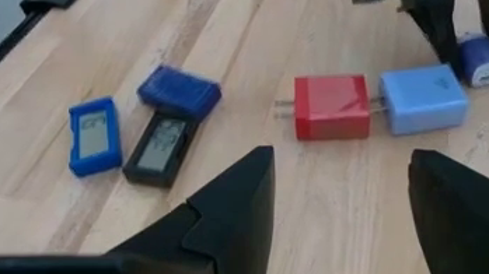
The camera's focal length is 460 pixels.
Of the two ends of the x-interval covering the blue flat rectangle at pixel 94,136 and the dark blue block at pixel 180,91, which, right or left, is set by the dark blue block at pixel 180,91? right
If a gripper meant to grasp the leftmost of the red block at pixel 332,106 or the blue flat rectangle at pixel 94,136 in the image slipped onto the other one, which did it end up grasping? the red block
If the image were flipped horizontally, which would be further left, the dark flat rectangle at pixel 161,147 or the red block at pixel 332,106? the red block
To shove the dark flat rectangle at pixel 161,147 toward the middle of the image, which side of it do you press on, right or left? left
